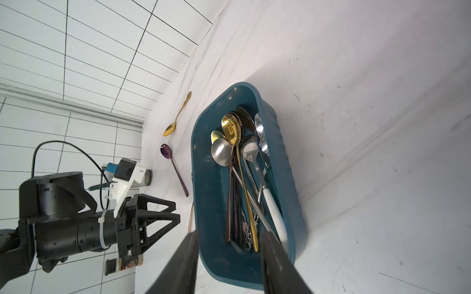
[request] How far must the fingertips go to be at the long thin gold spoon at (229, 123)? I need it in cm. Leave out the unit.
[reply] 21.4
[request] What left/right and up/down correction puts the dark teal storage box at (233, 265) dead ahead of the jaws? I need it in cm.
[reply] 0.5 to the right; 16.5 down
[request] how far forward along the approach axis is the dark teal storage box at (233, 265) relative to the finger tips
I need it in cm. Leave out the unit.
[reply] 8.0
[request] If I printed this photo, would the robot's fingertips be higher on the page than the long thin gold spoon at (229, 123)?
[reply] no
